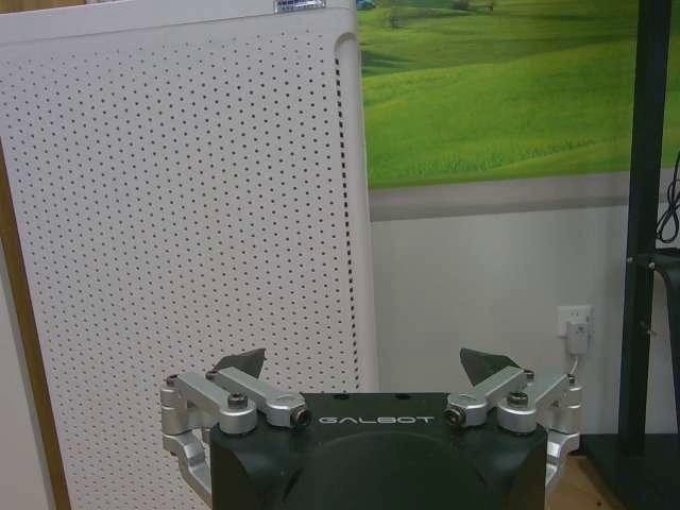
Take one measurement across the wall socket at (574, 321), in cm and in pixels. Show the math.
True size ≈ 8.2 cm
Endpoints: (558, 321), (591, 321)
Size in the image = 591 − 558 = 33 px
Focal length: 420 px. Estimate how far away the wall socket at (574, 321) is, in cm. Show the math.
Depth = focal length × true size ÷ size in the image = 420 × 8.2 ÷ 33 = 104.4 cm
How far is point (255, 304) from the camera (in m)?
0.63
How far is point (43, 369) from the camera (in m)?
0.75
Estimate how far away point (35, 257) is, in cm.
65.3
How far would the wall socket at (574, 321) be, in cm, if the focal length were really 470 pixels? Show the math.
Depth = focal length × true size ÷ size in the image = 470 × 8.2 ÷ 33 = 116.8 cm
